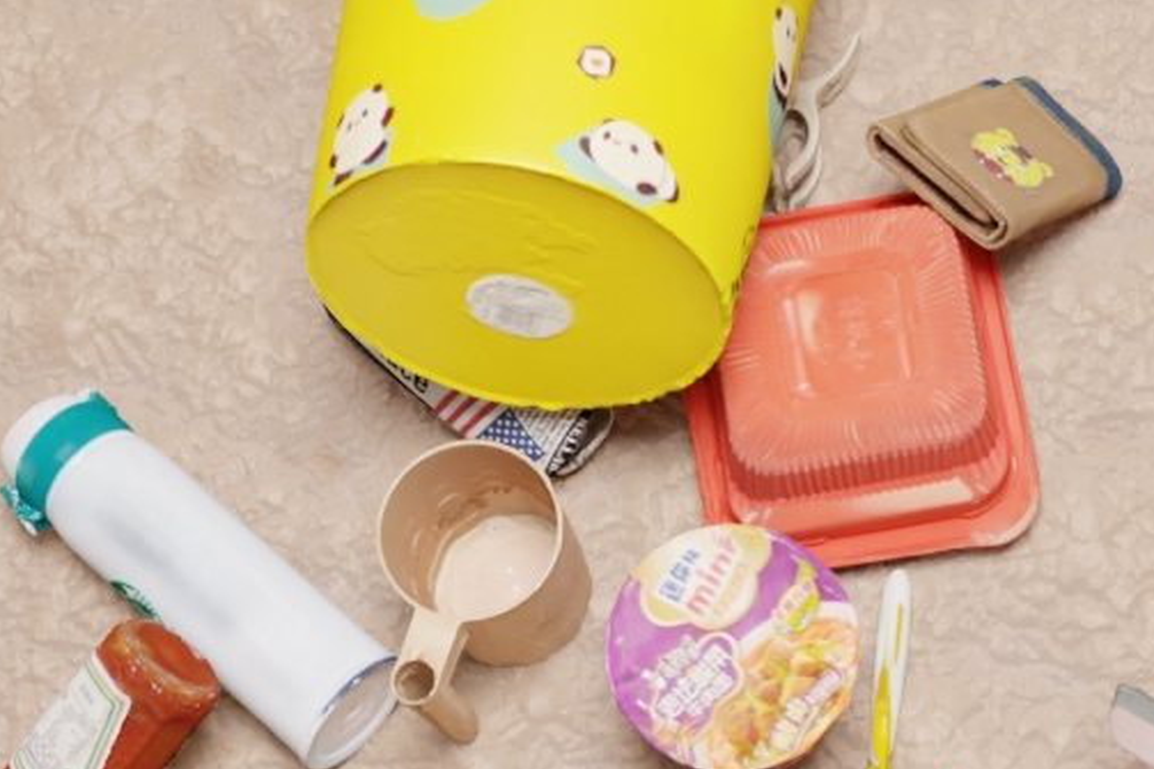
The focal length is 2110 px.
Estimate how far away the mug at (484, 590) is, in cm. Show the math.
Opposite edges: (469, 440), (469, 743)
Real span ≈ 14.0 cm
Span in the image = 743 - 440 = 303 px
Depth = focal length · real span / span in the image = 2110 · 14.0 / 303 = 97.5 cm
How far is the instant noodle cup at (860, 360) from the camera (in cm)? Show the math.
Opposite edges: (860, 199), (860, 566)
Real span ≈ 17.4 cm
Span in the image = 566 - 199 = 367 px
Depth = focal length · real span / span in the image = 2110 · 17.4 / 367 = 100.0 cm
